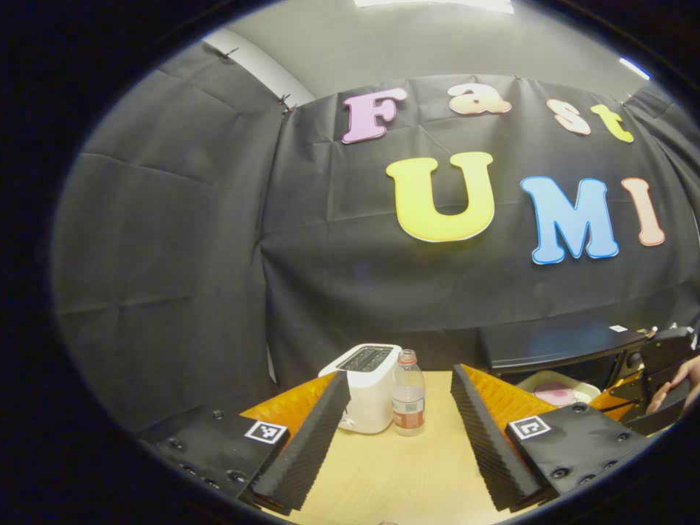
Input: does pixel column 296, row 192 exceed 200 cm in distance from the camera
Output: No
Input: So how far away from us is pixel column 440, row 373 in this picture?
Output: 63.5 cm
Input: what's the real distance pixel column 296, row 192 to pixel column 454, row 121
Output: 71.2 cm
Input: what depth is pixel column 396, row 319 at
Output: 70.5 cm
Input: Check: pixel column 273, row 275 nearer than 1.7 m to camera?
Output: Yes
